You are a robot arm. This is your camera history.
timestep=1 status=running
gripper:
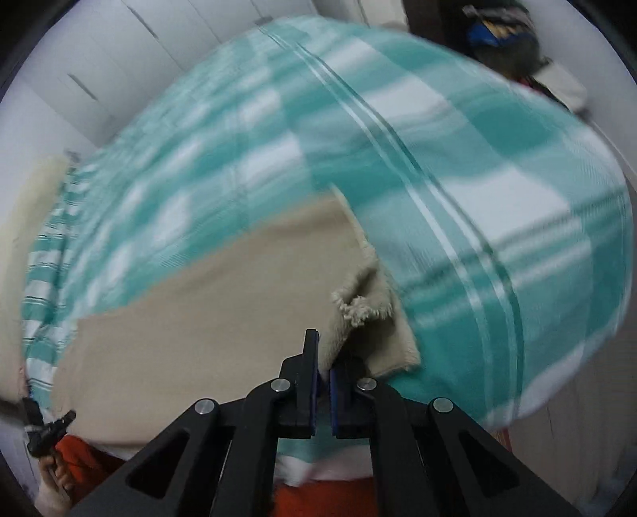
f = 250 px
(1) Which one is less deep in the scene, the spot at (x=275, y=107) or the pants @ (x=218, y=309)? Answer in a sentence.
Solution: I'd say the pants @ (x=218, y=309).
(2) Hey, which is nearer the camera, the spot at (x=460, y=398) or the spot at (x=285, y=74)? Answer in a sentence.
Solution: The spot at (x=460, y=398) is closer to the camera.
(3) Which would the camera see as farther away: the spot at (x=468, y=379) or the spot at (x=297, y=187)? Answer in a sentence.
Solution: The spot at (x=297, y=187) lies farther out.
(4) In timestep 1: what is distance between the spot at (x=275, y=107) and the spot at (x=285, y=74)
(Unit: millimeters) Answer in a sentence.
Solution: It's about 123 millimeters.
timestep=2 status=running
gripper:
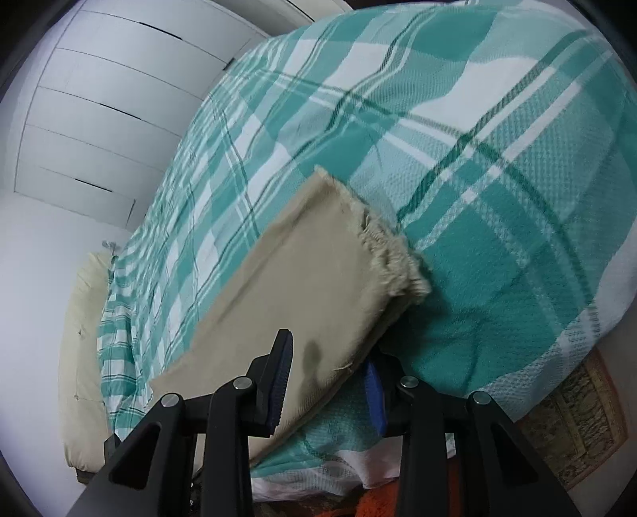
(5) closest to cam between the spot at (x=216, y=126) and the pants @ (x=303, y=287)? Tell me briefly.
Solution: The pants @ (x=303, y=287).
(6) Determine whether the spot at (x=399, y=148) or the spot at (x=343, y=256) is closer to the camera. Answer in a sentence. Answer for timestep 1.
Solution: The spot at (x=343, y=256) is closer to the camera.
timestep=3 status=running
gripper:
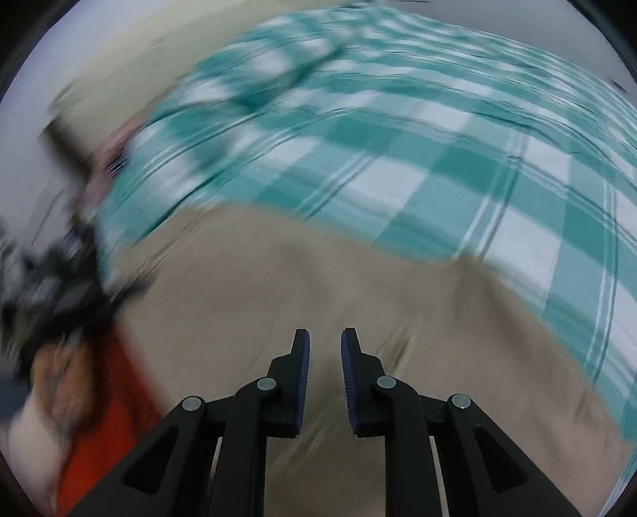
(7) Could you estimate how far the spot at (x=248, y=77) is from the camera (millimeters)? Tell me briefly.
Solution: Looks like 376 millimeters.
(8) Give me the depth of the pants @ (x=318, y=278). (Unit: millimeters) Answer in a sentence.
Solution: The camera is 198 millimeters from the pants @ (x=318, y=278).
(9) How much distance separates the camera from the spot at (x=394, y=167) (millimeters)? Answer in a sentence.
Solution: Its depth is about 254 millimeters.
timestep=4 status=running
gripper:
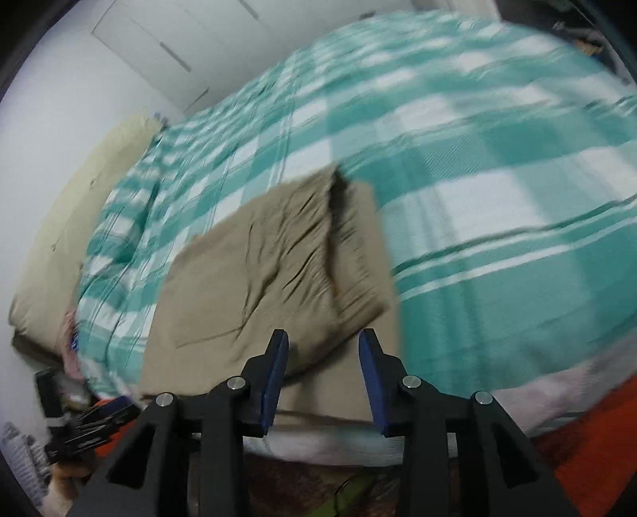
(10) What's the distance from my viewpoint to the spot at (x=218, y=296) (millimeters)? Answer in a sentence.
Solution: It's 200 millimeters away.
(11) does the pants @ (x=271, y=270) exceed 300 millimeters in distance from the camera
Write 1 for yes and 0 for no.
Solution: 0
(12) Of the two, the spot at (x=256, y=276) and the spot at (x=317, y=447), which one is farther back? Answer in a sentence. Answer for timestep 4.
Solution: It would be the spot at (x=256, y=276).
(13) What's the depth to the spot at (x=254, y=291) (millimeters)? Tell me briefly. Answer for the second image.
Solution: About 208 millimeters.
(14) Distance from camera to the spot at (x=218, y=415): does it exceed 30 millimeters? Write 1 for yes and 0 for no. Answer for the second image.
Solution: 1
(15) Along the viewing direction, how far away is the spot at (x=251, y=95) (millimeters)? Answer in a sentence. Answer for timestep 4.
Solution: It's about 867 millimeters away.
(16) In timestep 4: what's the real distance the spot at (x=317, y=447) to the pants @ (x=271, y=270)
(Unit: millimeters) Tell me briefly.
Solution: Looks like 135 millimeters.
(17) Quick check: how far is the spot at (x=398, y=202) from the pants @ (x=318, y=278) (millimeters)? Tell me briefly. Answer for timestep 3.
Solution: Roughly 113 millimeters.
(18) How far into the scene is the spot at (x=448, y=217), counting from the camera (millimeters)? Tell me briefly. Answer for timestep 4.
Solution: 162 millimeters.
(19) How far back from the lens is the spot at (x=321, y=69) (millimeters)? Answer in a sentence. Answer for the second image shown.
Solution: I'd say 235 millimeters.
